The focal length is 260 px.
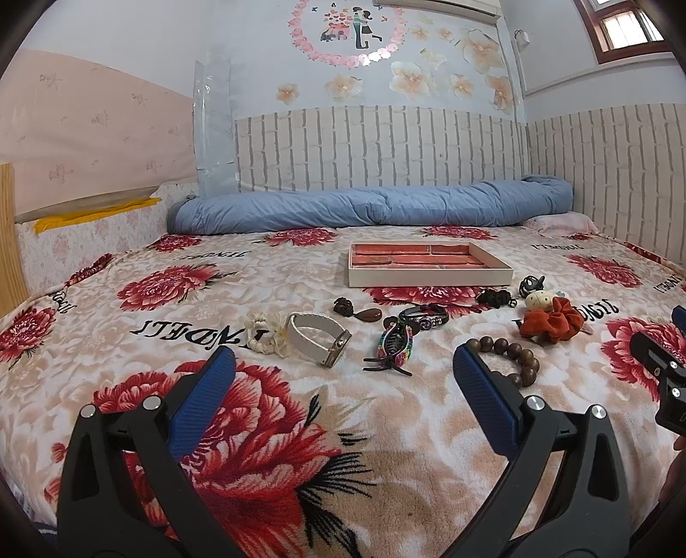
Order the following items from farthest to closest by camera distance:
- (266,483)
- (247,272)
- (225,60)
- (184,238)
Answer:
1. (225,60)
2. (184,238)
3. (247,272)
4. (266,483)

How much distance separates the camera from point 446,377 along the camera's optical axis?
9.62 inches

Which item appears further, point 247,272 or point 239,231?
point 239,231

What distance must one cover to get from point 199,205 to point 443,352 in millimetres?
1197

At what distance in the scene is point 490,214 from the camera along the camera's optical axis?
1.001 meters

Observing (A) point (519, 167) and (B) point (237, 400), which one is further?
(A) point (519, 167)

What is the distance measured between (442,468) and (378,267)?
461 mm

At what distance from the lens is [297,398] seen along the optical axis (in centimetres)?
22.5

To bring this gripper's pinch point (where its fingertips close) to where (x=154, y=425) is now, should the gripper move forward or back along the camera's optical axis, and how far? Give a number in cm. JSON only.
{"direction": "back", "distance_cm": 7.8}

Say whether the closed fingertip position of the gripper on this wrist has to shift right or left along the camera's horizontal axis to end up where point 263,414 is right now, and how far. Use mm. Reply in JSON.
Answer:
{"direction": "left", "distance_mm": 69}

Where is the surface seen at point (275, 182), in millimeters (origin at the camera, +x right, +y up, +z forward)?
(-389, 519, 1423)

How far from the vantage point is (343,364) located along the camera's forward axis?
0.925ft

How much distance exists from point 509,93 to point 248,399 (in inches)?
78.14

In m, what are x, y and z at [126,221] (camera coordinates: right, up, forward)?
(-0.856, 0.204, 0.773)

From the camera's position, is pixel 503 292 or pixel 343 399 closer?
pixel 343 399

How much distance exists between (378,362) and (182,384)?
23.6 centimetres

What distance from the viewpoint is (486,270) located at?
17.69 inches

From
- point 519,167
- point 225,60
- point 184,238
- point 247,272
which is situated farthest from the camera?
point 519,167

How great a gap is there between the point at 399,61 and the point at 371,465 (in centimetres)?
173.6

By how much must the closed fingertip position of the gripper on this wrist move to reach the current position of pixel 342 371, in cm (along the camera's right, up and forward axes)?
(0.0, -6.9, 13.9)

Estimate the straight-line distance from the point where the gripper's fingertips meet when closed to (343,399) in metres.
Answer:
0.123

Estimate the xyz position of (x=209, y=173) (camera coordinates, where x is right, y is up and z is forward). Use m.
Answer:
(-0.798, 0.600, 1.367)

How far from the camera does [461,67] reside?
1.144 metres

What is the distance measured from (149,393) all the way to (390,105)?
158.1 cm

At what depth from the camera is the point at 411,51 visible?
113.1cm

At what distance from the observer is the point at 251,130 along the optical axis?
1.317 m

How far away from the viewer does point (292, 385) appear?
243 mm
